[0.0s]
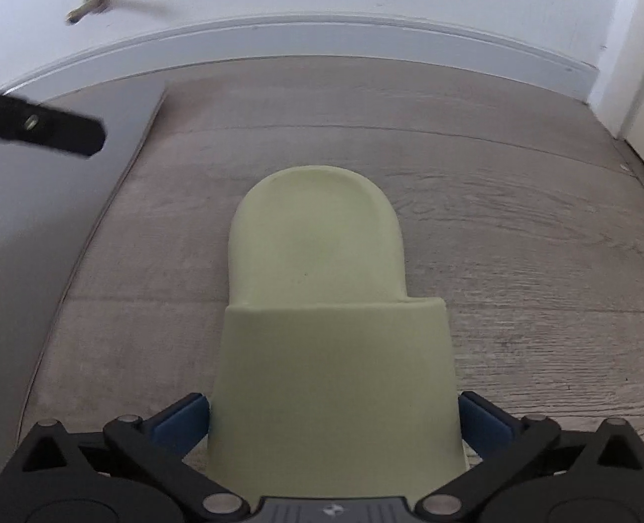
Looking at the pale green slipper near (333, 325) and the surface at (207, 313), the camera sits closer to the pale green slipper near (333, 325).
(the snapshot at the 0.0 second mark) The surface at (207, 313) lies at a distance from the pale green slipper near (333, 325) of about 11.1 cm.
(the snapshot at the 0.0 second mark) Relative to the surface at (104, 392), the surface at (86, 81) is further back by 26.9 cm.
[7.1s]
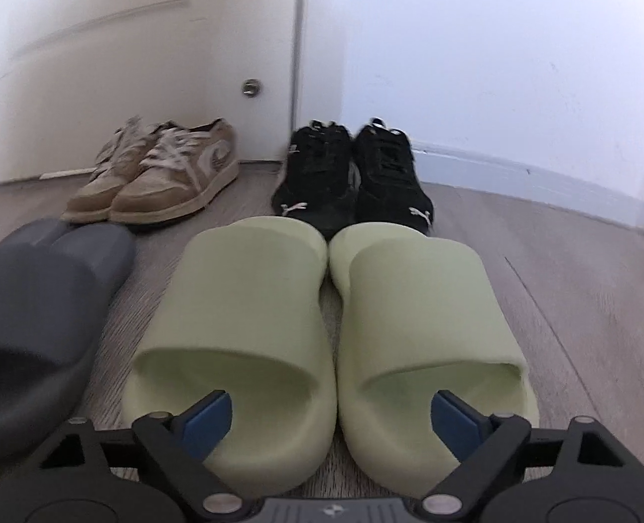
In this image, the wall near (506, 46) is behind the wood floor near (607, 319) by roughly 19.2 cm.
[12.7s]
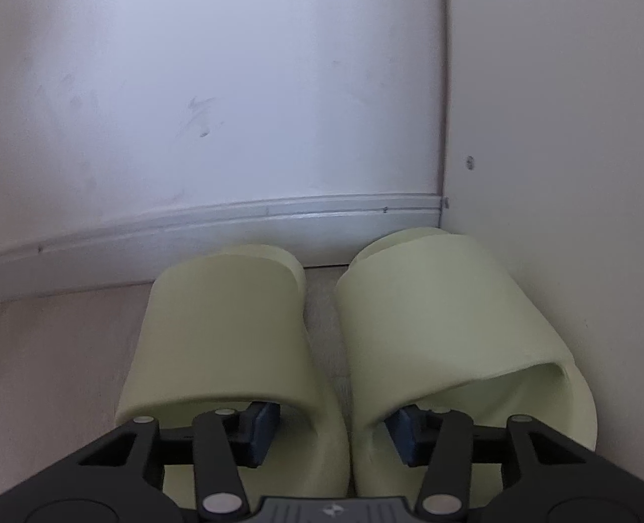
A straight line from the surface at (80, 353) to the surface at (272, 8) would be 30.3 cm long.
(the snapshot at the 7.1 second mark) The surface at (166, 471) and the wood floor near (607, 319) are 37.9 cm apart.
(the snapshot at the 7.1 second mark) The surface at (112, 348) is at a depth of 22.0 cm.
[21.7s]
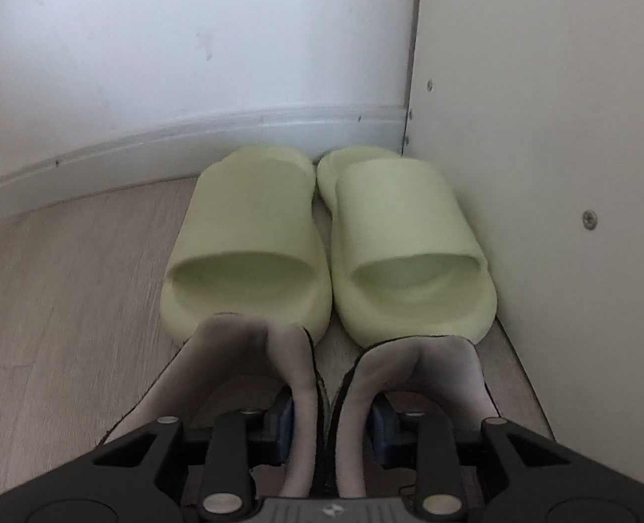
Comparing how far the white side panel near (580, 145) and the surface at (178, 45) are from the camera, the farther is the surface at (178, 45).
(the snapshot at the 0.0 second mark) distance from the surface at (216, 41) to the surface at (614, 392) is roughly 54.6 cm
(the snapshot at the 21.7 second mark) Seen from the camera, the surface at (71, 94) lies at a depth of 27.4 cm.
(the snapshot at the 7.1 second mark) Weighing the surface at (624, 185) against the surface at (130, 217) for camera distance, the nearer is the surface at (130, 217).
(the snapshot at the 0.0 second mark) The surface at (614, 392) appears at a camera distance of 16.2 cm.
